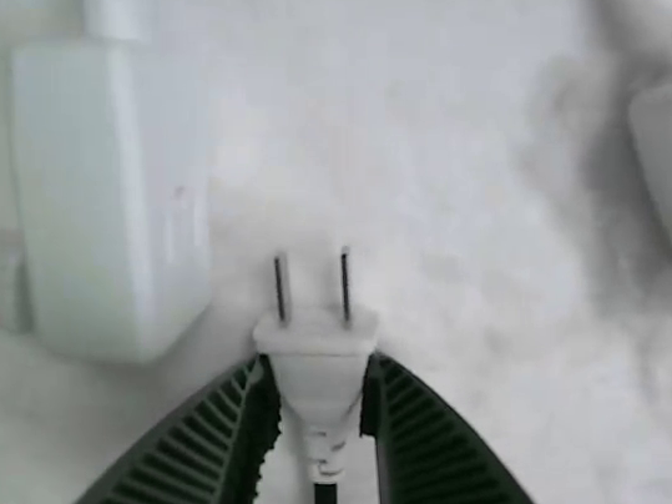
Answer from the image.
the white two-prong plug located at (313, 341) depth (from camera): 0.118 metres
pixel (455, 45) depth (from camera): 0.112 metres
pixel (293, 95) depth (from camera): 0.115 metres
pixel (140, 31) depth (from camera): 0.102 metres
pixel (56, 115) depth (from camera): 0.097 metres
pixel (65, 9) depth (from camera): 0.112 metres
